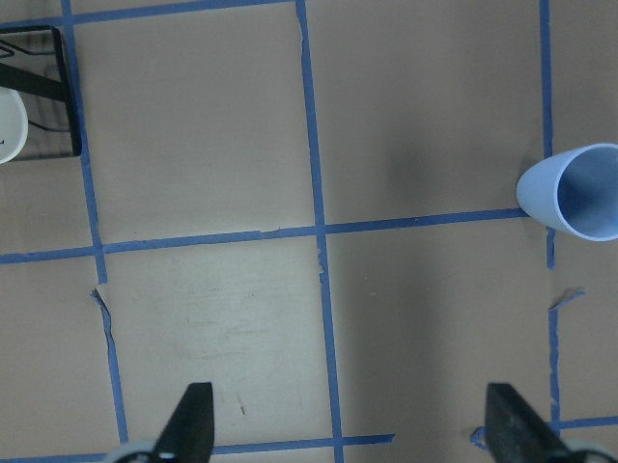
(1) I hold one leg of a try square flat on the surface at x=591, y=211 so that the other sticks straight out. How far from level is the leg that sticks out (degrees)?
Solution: 2°
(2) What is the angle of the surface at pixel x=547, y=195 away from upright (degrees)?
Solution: 7°
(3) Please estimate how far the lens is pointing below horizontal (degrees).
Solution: 84°
